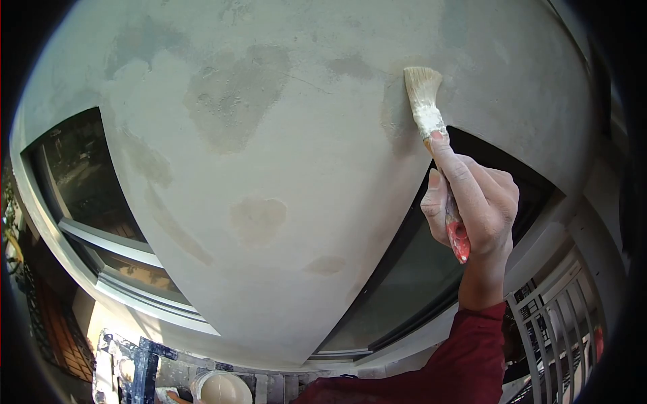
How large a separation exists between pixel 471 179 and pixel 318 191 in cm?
16.8

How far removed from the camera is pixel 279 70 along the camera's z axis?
6.15 inches

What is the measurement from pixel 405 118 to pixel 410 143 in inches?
1.23

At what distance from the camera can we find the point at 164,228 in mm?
279

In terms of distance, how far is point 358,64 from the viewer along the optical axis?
0.507 ft

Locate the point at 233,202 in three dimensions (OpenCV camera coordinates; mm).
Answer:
(-111, -6, 249)

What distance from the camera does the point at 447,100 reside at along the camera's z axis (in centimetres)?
17.0

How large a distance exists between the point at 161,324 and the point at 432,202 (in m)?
1.42

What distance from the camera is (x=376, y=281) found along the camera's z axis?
0.53m

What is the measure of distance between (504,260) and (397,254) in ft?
0.93

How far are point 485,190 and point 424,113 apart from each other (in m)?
0.09

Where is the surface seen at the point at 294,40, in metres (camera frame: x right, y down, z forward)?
(-0.023, -0.146, 0.138)

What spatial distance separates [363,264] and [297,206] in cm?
17.2

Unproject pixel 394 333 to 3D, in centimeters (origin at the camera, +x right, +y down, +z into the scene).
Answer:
(48.6, 82.6, 110.5)

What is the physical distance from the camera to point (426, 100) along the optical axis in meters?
0.16

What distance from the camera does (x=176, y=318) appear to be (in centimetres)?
71.6

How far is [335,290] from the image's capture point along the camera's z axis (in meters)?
0.41

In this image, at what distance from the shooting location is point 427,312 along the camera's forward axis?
34.97 inches
